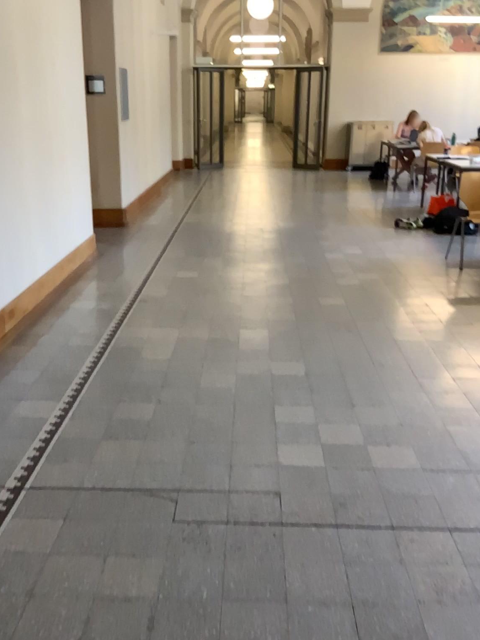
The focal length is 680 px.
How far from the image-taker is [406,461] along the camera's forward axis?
2939 mm

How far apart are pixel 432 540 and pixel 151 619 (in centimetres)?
103

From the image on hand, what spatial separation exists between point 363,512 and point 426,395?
1199 mm

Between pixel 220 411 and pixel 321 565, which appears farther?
pixel 220 411

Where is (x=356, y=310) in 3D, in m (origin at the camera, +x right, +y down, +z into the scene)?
(0.85, -0.07, 4.96)

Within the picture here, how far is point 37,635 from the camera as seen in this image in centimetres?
196

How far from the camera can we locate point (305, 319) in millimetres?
4771

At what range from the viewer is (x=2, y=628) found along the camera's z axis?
1977 millimetres

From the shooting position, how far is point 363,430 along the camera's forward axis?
3220 millimetres

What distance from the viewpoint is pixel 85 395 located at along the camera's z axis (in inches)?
139

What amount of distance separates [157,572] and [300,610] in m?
0.48

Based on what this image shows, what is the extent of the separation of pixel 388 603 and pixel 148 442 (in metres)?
1.33

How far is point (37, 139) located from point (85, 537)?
340cm

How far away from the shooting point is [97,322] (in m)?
4.61

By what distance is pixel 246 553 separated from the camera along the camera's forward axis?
2337 mm

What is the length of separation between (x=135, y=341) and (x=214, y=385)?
826mm

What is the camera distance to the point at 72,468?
285cm

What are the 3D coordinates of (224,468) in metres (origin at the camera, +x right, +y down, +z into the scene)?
(-0.07, 0.63, 2.88)

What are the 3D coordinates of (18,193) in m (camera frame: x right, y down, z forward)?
(-1.47, -0.84, 4.46)
